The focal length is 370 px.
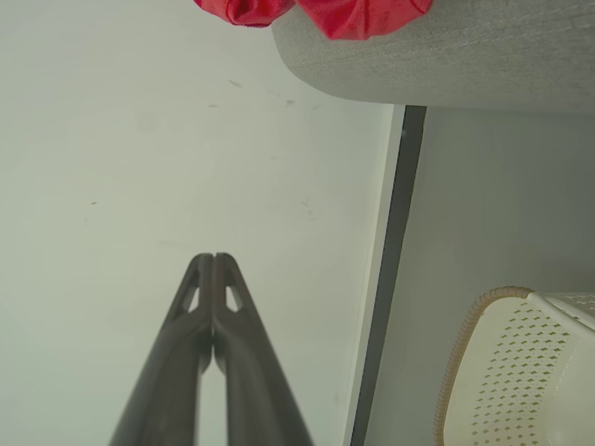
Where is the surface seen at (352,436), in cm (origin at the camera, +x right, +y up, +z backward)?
(14.5, -55.2, -92.7)

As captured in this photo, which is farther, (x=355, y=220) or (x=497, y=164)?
(x=355, y=220)

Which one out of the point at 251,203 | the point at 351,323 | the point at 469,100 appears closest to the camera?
the point at 469,100

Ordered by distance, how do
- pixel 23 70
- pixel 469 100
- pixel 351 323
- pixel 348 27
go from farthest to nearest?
pixel 351 323, pixel 23 70, pixel 469 100, pixel 348 27

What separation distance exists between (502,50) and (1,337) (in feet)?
2.68

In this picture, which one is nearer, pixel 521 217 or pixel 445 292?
pixel 521 217

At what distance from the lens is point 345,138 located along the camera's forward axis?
2.160ft

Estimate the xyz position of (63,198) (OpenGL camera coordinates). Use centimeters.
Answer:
(-38.3, 4.3, -54.6)

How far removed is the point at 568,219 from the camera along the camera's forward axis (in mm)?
486

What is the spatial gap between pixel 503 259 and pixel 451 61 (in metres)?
0.43

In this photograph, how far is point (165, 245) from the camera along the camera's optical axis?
627 millimetres

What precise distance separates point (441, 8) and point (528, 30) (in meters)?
0.04

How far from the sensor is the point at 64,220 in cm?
55.7

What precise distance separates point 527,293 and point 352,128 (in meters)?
0.38

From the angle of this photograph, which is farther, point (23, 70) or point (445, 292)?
point (445, 292)

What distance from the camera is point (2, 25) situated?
448 mm

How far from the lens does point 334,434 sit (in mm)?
925

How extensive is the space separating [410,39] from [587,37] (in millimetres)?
96

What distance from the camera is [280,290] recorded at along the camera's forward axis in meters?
0.73

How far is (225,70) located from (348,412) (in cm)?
81.2

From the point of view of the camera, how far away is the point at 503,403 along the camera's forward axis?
19.19 inches

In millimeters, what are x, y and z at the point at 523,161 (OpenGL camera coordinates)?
(293, 80, -540)

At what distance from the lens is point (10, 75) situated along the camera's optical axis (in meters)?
0.47
